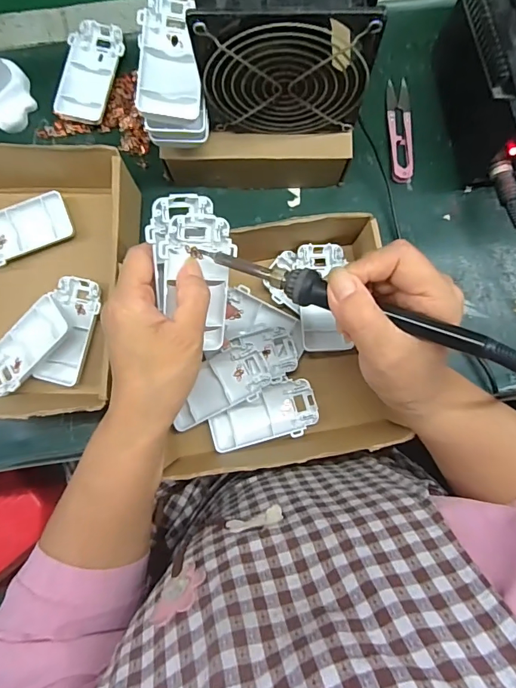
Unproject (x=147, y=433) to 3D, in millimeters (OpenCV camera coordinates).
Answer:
(-72, 58, 287)

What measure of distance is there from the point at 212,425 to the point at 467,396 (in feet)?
0.686

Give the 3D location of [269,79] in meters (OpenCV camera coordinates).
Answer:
(0.008, -0.185, 0.309)

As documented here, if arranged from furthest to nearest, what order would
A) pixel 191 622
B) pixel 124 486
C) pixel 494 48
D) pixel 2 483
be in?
pixel 2 483, pixel 494 48, pixel 124 486, pixel 191 622

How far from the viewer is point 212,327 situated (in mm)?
327

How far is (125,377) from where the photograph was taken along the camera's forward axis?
0.281 metres

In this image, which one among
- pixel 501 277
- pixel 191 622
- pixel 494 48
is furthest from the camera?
pixel 501 277

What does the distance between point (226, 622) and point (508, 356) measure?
0.211 m

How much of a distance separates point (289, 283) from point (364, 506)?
0.167m

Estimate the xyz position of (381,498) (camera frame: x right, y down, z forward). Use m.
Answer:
(0.089, 0.111, 0.318)

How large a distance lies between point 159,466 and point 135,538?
0.062 meters

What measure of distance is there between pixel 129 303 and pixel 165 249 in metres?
0.042

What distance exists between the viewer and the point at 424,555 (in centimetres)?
26.2

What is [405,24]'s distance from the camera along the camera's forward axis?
43.8cm

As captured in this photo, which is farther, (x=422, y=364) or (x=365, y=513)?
(x=365, y=513)

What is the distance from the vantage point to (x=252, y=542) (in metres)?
0.296

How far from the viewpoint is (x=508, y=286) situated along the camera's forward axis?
41.7 centimetres

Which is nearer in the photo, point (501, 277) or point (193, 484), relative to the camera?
point (501, 277)

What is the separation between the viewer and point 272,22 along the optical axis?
0.265 metres

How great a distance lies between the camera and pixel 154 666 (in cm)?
23.8

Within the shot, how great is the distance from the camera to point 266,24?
0.266 meters

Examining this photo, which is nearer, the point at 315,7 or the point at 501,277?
the point at 315,7

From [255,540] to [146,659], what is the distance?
3.56 inches
